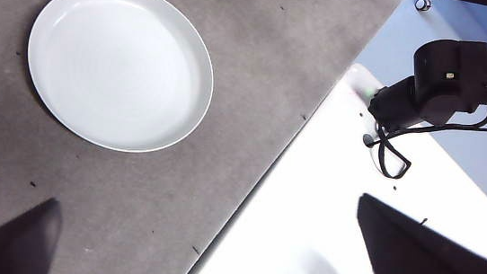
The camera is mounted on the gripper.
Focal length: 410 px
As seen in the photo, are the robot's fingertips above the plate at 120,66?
No.

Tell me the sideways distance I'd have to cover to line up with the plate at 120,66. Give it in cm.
Left: 9.4 cm.

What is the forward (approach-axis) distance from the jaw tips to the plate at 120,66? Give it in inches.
12.0 in.

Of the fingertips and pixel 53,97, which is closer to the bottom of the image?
The fingertips.

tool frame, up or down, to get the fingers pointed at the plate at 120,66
Down.

